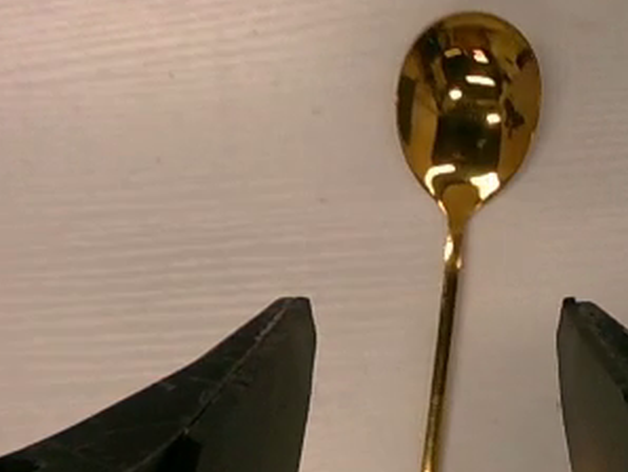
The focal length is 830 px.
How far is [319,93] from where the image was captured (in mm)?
239

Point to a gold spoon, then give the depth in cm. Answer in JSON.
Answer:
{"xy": [471, 104], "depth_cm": 21.7}

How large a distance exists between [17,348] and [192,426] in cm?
18.7

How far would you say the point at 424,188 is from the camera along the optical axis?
0.233 m

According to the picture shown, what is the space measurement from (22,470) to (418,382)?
175 millimetres

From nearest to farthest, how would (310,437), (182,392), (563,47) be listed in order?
(182,392), (563,47), (310,437)

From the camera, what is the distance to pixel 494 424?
24.0 cm

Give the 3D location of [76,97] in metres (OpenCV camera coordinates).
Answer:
(-0.068, -0.040, 0.251)

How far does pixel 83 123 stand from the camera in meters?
0.251

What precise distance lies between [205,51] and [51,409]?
0.380 ft

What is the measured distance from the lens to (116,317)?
0.255 meters

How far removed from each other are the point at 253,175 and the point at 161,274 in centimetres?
4.0

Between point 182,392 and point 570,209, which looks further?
point 570,209

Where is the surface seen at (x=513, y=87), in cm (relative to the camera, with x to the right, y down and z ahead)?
(5.3, -4.0, 21.6)

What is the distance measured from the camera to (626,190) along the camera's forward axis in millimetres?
227

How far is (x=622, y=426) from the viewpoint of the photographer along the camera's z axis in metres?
0.091

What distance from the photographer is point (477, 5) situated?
229mm

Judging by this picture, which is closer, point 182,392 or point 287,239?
point 182,392
